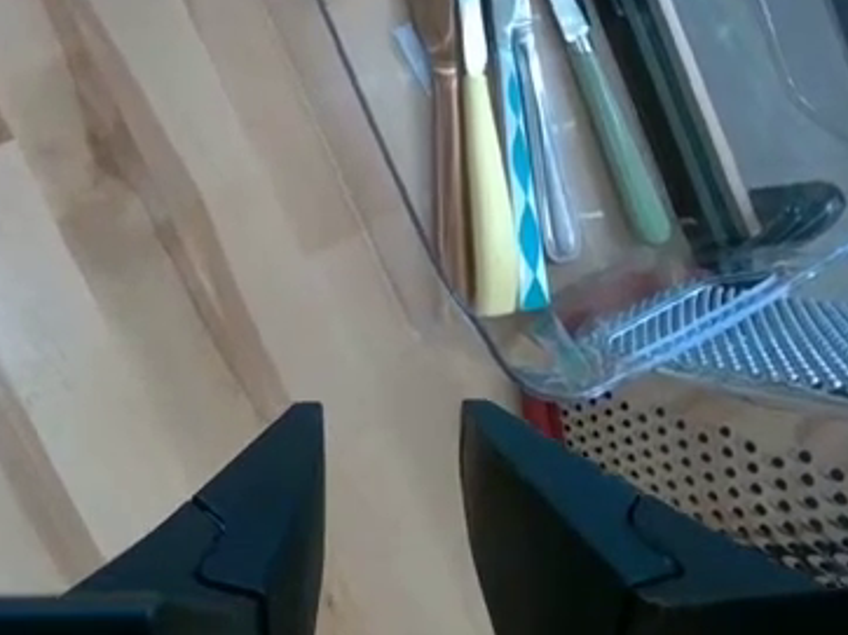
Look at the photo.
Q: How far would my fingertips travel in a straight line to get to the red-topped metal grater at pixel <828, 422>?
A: 6.5 inches
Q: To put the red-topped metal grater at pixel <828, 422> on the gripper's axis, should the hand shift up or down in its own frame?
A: down
